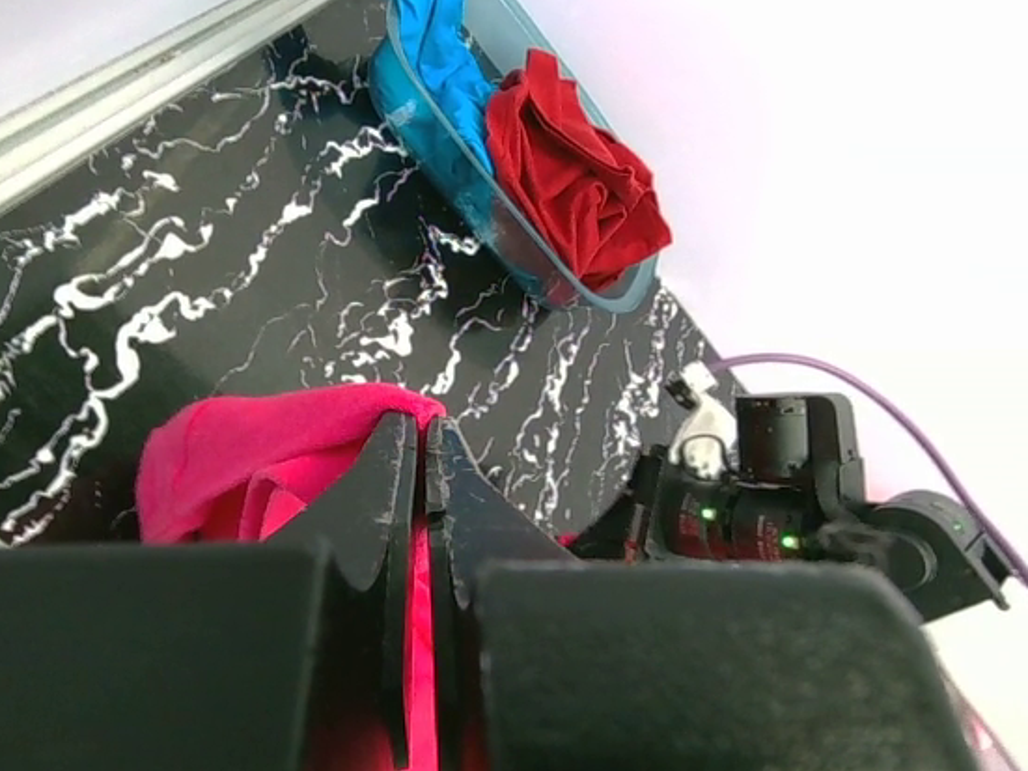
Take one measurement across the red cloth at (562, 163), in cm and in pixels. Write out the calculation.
True span ≈ 21.1 cm
Opposite edges: (501, 90), (642, 259)
Apparent span = √((642 − 501)² + (259 − 90)²) = 220 px
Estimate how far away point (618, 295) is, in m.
0.692
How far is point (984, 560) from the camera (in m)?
0.404
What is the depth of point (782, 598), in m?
0.032
